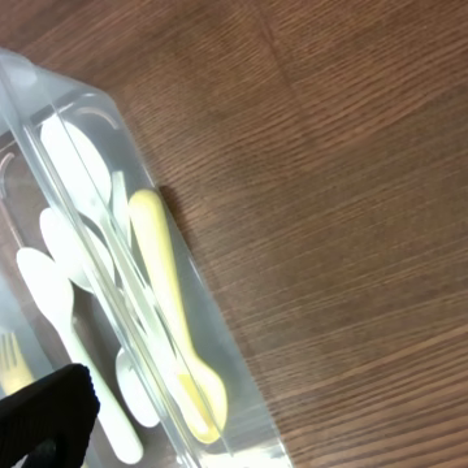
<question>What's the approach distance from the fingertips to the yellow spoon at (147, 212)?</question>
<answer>15.7 centimetres</answer>
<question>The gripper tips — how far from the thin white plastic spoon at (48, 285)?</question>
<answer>23.3 centimetres</answer>
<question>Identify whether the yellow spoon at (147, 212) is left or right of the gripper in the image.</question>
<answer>Left</answer>
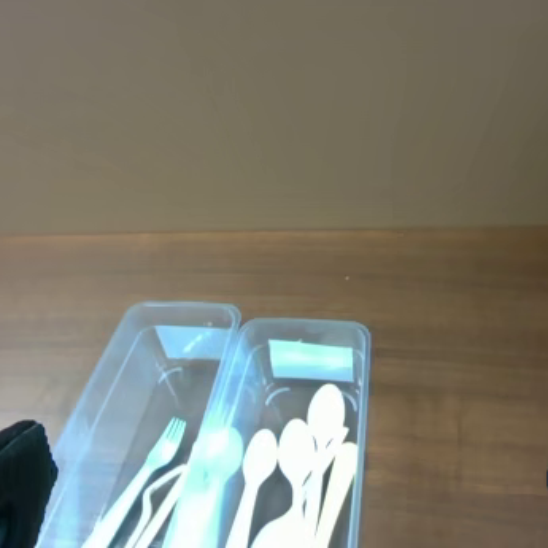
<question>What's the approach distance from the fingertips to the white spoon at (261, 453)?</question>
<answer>31.0 centimetres</answer>
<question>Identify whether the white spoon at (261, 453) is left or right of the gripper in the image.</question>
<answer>Left</answer>
